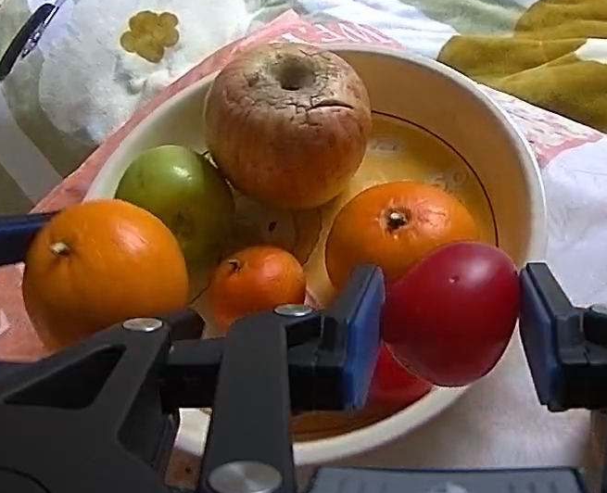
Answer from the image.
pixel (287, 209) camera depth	29.3 centimeters
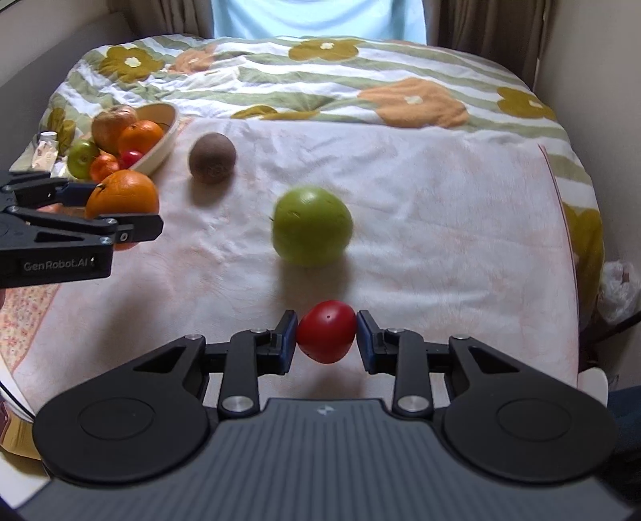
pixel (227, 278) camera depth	21.2 centimeters
